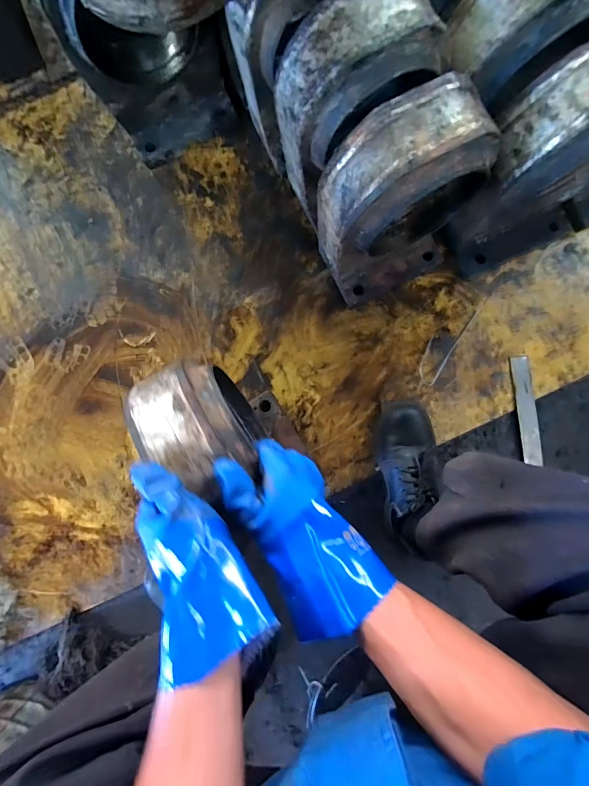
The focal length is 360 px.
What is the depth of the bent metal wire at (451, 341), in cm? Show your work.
Edges: (484, 295), (429, 387)
True size ≈ 20.7 cm
Size in pixels = √((484 - 429)² + (387 - 295)²) = 107 px
Depth = focal length × true size / size in pixels = 360 × 20.7 / 107 = 69.6 cm
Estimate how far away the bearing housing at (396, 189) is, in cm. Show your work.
Edges: (317, 235), (499, 137)
True size ≈ 31.6 cm
Size in pixels = √((499 - 317)² + (235 - 137)²) = 207 px
Depth = focal length × true size / size in pixels = 360 × 31.6 / 207 = 55.0 cm
